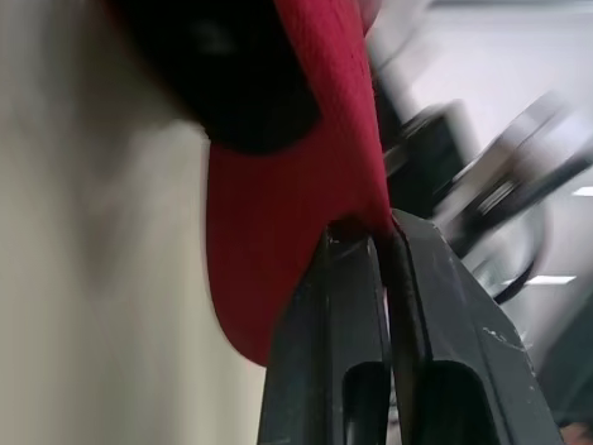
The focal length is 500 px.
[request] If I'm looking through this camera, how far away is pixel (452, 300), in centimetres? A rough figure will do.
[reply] 7
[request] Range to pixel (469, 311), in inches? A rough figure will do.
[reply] 3
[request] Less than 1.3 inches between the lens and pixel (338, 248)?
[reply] no
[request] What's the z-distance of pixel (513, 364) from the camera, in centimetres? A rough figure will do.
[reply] 6
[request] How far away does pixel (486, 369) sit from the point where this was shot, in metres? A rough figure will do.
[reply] 0.06
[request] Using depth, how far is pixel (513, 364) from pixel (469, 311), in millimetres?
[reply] 9
